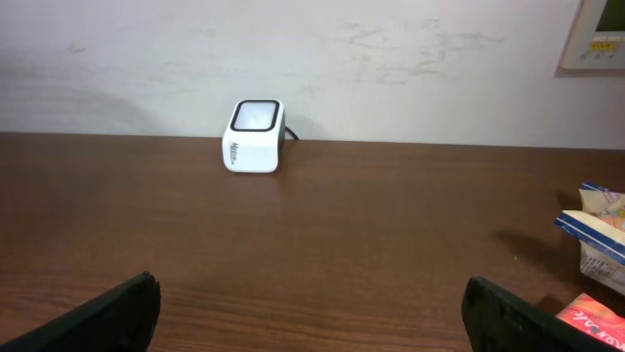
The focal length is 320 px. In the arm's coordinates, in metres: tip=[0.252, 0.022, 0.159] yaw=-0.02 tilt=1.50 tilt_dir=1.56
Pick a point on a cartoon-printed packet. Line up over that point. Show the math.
Cartoon-printed packet: at (596, 224)
Going straight down, the gripper lands: below the image
Gap right in the image ≈ 0.245 m
Gap up in the image ≈ 0.155 m
Image right, in the arm's axes = (cos(yaw), sin(yaw)) = (cos(-0.02), sin(-0.02)) = (1.000, -0.020)
Image up, in the arm's axes = (-sin(yaw), cos(yaw)) = (0.020, 1.000)
Move = gap right × image right + gap up × image up = 0.245 × (1.000, -0.020) + 0.155 × (0.020, 1.000) = (0.248, 0.150) m
Goal = tip + move = (0.252, 0.022) + (0.248, 0.150) = (0.500, 0.172) m
Length of the move = √(0.248² + 0.150²) = 0.290 m
Lined up before the move (within 0.02 m)? 0.290 ≥ 0.02, so no
